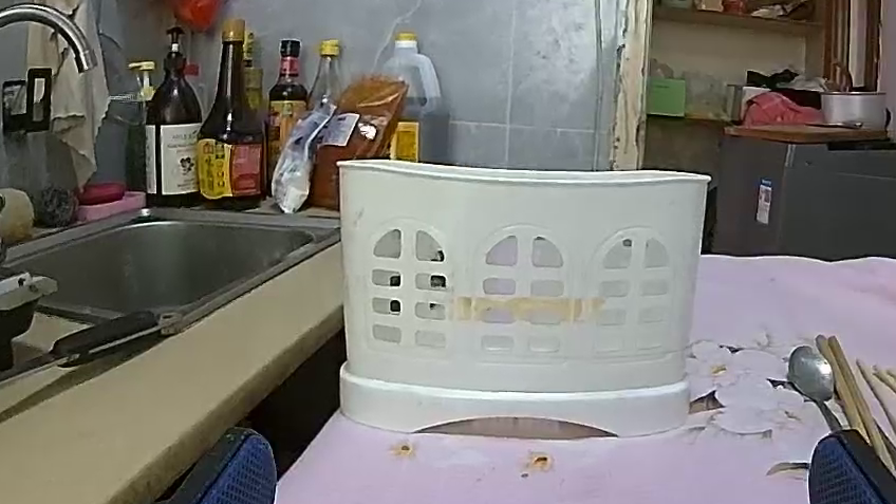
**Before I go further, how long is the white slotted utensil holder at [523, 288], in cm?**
17.7 centimeters, roughly.

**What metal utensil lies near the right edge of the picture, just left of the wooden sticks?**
A spoon

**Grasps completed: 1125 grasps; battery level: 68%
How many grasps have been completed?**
1125 grasps

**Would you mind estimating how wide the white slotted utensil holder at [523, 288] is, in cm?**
11.7 centimeters, roughly.

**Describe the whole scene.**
This is a kitchen with a white plastic holder with arched, window-like openings standing on a pink floral tablecloth. A metal sink and a beige counter are on the left, with bottles and bags behind them against a grey tiled wall. On the right are a spoon and some wooden sticks, with shelves and a grey appliance further back.

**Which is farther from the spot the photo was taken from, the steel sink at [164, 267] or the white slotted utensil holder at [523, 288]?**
It would be the steel sink.

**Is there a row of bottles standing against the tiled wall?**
Yes, several bottles stand against the tiled wall.

